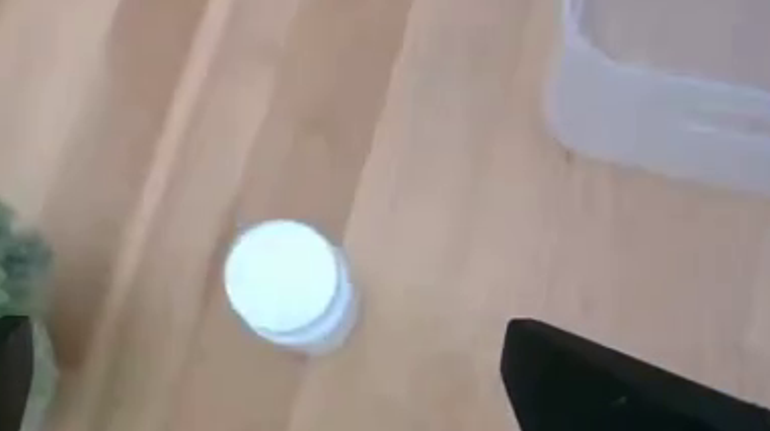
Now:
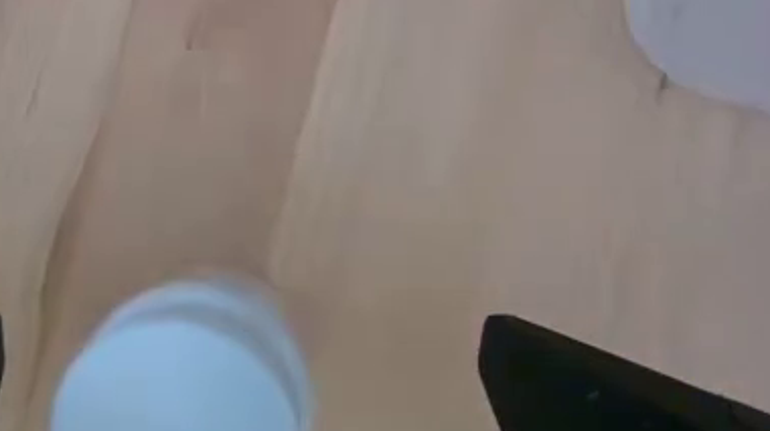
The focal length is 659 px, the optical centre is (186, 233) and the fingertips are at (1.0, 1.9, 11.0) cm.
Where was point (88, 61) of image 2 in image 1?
[241, 143]
